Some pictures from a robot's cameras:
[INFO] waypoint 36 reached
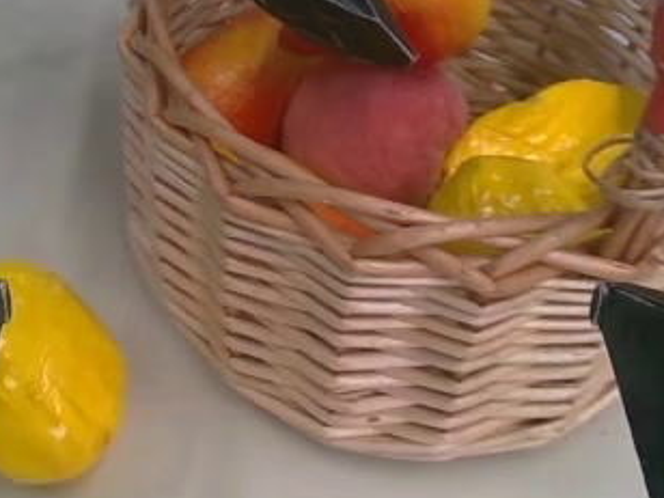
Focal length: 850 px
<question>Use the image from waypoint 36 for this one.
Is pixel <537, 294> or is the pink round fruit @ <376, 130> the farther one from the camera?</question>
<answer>pink round fruit @ <376, 130></answer>
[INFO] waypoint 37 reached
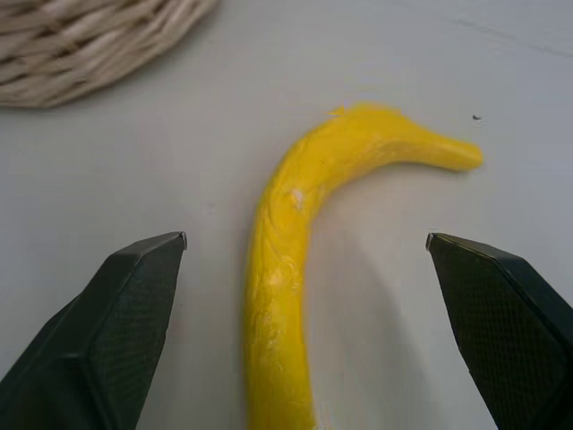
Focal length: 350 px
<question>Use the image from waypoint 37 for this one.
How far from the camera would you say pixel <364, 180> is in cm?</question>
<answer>15.2</answer>
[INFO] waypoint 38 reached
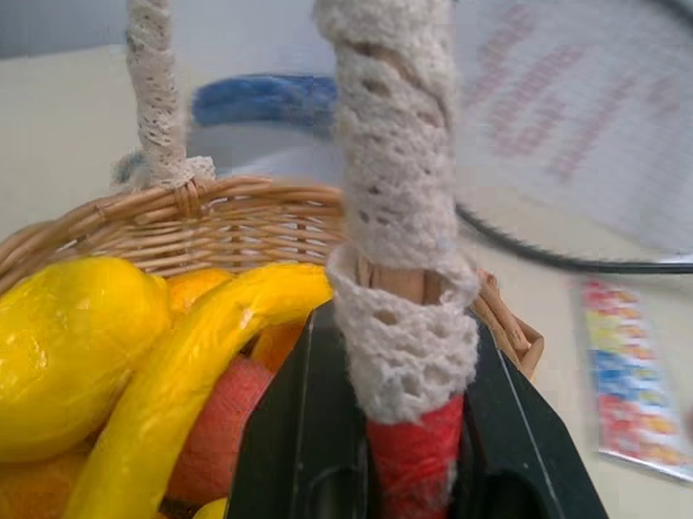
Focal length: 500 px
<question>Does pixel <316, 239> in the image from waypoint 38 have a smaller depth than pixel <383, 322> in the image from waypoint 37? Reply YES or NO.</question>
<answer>NO</answer>
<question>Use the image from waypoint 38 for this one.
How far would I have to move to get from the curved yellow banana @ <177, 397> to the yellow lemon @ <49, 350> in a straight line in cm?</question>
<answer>5.3</answer>
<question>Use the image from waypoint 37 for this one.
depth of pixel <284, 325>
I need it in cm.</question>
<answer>10.0</answer>
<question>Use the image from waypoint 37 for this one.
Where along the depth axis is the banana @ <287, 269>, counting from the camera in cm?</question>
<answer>10.7</answer>
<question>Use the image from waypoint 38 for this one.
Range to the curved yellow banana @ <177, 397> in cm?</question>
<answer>13.0</answer>
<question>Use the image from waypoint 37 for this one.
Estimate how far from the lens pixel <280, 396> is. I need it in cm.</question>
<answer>9.3</answer>
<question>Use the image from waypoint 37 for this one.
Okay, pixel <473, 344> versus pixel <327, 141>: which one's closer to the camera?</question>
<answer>pixel <473, 344></answer>
